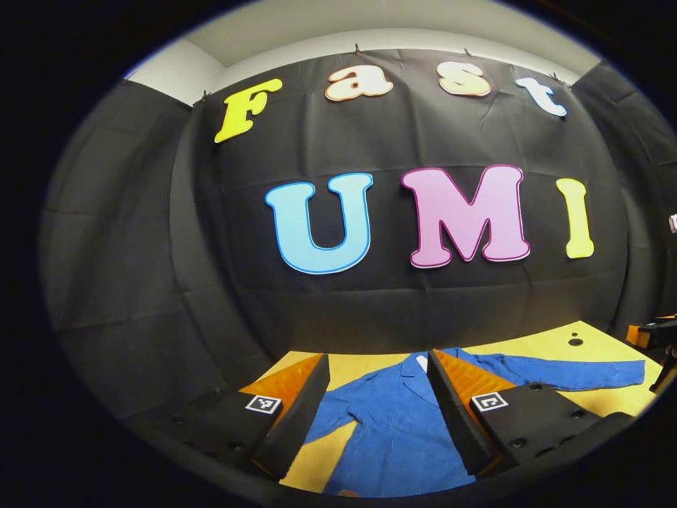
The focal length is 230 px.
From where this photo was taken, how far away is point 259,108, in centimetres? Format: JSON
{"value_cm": 67.7}
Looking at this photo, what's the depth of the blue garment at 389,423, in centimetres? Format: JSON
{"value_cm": 32.2}
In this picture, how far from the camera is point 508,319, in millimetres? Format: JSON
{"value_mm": 514}
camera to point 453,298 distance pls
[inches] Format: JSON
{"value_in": 22.5}
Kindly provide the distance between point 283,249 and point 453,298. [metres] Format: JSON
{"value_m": 0.537}
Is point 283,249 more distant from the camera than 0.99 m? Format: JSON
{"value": false}
